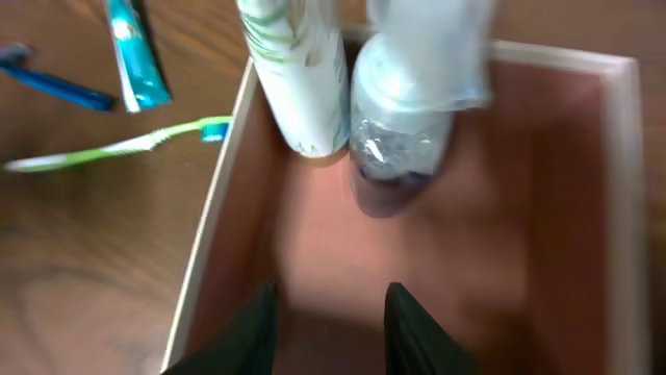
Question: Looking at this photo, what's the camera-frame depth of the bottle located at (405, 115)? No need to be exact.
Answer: The camera is 13 cm from the bottle located at (405, 115).

